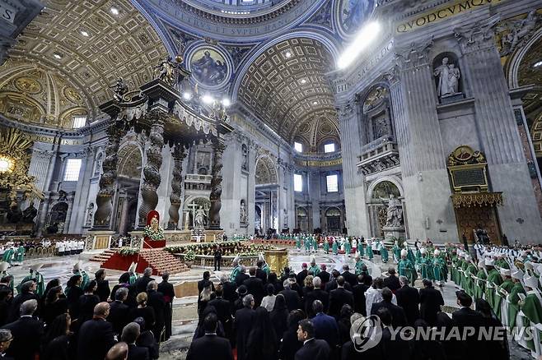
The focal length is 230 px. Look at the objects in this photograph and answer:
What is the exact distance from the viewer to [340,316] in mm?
2859

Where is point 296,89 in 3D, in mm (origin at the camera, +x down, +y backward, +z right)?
(-10339, -25906, 2947)

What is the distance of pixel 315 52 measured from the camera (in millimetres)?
20453

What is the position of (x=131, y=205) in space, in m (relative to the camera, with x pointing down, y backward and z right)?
(2.41, -21.14, -12.94)

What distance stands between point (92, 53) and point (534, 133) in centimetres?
3229

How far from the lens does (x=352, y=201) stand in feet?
50.6

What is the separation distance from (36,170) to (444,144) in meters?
30.9

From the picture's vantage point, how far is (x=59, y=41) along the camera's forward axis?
17.3 meters

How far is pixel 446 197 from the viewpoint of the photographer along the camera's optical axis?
404 inches

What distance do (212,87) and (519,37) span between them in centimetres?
1960

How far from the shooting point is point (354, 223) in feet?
49.6

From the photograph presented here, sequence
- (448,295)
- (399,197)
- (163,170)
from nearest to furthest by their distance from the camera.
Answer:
(448,295)
(399,197)
(163,170)

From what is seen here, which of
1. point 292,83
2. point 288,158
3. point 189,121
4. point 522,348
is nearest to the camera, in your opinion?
point 522,348

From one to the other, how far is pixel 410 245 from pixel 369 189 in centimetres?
454

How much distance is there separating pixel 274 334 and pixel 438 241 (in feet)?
34.4

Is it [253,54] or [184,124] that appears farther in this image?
[253,54]

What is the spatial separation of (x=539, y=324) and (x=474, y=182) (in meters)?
8.92

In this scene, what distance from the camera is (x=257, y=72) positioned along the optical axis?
2258 cm

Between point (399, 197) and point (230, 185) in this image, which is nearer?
point (399, 197)

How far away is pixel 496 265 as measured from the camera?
471 centimetres

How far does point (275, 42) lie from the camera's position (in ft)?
67.6

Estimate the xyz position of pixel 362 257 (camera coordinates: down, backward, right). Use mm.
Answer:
(3995, -11703, 4713)

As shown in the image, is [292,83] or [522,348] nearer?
[522,348]
